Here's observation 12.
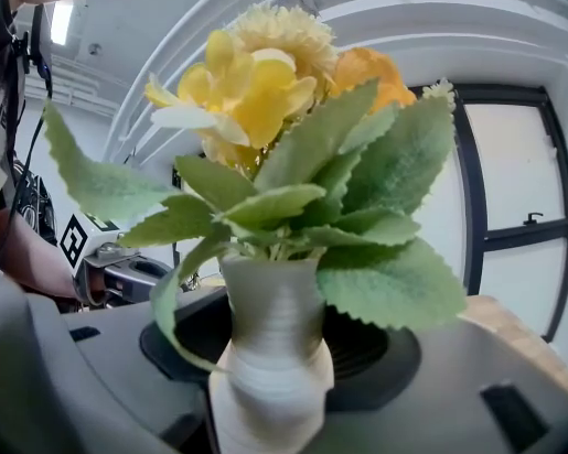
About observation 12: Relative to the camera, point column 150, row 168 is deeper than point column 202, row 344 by 151 cm.
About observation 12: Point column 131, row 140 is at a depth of 120 cm.
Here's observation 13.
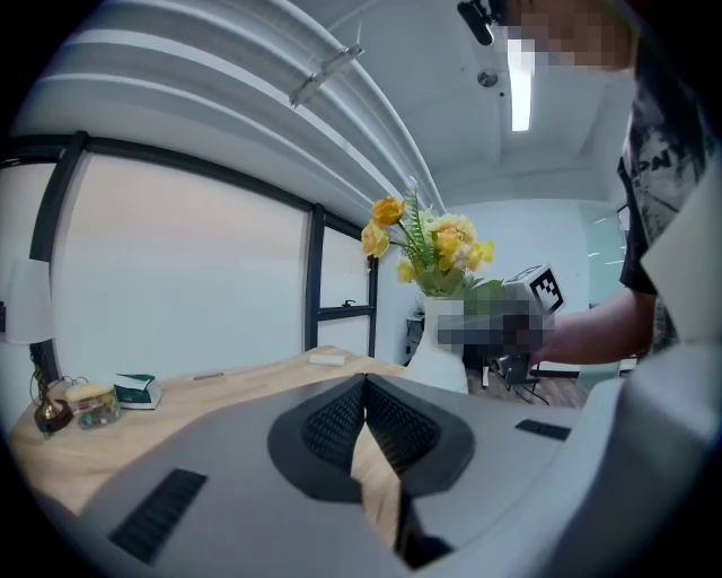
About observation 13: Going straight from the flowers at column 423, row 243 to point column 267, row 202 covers 120 cm.
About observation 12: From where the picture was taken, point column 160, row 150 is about 143 cm away.
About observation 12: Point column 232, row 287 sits 8 cm from the camera.
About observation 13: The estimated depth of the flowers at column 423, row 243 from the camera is 21 cm.
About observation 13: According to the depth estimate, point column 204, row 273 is 73 cm from the camera.
